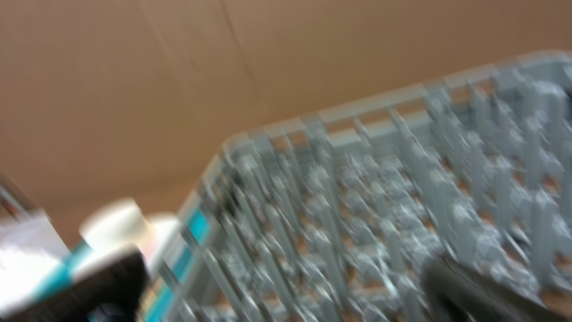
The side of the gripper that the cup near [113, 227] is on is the left.
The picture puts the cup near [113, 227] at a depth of 37.9 centimetres.
